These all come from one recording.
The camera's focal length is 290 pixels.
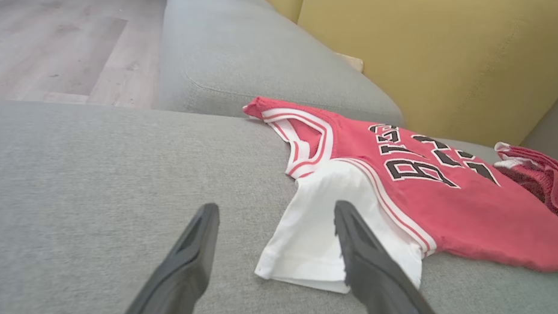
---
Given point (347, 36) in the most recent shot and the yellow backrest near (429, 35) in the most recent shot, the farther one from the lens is point (347, 36) in the most recent shot.
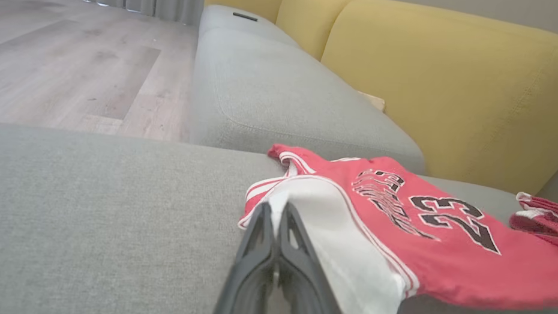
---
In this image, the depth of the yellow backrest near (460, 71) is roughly 77.3 cm.
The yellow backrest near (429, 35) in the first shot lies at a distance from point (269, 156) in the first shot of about 67.6 cm.
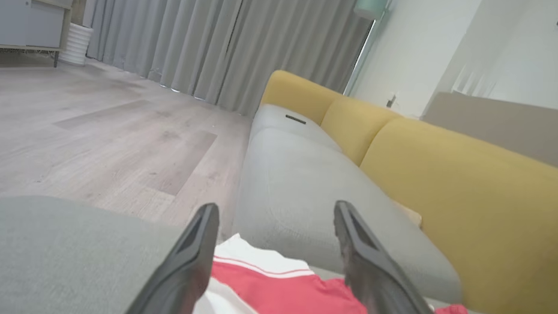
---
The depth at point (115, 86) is 265.3 cm.
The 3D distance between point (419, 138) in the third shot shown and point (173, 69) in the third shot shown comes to 312.8 cm.
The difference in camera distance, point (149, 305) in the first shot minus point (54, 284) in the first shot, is -8.2 cm.
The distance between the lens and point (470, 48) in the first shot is 66.4 cm.
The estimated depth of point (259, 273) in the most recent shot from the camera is 36.4 cm.
